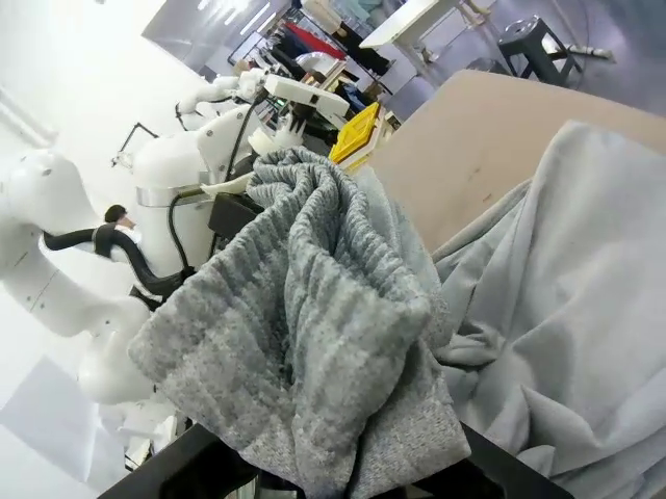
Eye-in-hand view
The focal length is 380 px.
1. Need to know if point (196, 80) is further from the camera than point (183, 234). True or false?
true
2. Looking at this photo, is point (285, 394) or point (204, 148) farther from where the picture was taken?
point (204, 148)
3. At what distance from the camera does point (497, 315) appear in mm?
290
4. Depth to point (103, 401), please. Use mm.
578
5. Not the pixel distance, the real one: how far is point (497, 315) from point (103, 401) in mm?
668
